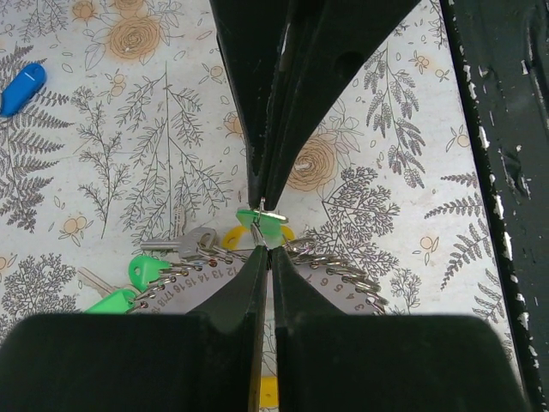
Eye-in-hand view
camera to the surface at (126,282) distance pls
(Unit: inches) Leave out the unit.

8.3

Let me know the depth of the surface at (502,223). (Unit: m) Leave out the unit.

0.200

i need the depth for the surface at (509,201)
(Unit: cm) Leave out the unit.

20.2

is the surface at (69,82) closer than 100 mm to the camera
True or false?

false

